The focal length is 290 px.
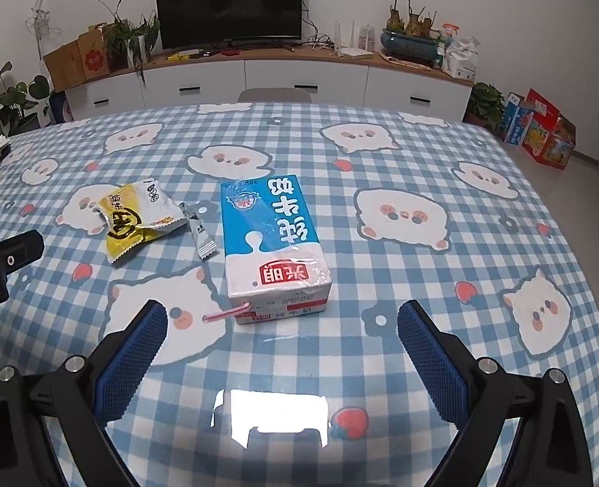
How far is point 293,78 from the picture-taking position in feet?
3.808

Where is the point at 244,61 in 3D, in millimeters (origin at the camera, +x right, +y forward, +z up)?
(-242, 1090, 818)

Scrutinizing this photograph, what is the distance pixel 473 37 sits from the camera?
0.941 m

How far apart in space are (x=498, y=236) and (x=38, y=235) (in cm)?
40.6

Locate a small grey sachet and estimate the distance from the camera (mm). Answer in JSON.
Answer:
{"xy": [200, 233], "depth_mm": 229}

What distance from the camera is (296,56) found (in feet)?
3.562

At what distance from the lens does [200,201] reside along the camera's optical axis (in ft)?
0.903

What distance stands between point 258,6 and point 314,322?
1410 millimetres

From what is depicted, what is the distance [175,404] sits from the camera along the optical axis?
0.153m

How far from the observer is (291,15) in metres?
1.034

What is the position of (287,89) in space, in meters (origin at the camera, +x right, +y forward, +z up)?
(-0.044, 1.018, 0.605)

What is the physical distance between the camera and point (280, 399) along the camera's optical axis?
162 millimetres

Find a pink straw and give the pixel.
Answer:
(227, 313)

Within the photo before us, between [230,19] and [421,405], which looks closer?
[421,405]

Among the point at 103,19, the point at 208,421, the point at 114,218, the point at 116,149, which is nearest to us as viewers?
the point at 208,421

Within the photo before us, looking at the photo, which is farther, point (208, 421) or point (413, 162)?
point (413, 162)

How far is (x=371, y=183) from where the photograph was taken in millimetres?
303

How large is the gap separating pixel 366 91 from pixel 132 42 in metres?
1.191

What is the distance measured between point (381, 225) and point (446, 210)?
8.5 centimetres
